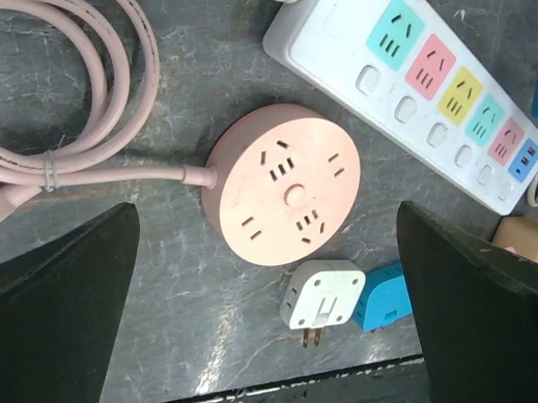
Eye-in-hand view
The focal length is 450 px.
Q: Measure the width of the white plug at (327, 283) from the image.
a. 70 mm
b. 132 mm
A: a.
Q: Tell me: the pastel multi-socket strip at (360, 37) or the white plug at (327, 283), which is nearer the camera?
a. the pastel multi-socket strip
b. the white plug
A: a.
